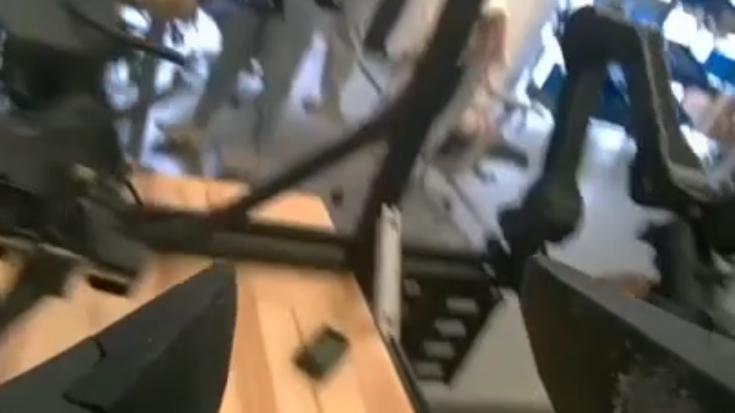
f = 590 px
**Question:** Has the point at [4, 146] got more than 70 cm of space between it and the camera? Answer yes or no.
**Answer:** no

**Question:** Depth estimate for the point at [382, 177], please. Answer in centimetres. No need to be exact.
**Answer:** 70 cm

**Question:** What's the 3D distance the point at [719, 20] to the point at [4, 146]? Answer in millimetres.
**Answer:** 4849 mm

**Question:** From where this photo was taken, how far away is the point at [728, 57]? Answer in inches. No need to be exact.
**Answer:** 167 in

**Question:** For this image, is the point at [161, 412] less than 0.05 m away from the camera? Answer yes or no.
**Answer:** no

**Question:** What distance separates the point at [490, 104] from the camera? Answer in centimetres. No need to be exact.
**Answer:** 245 cm

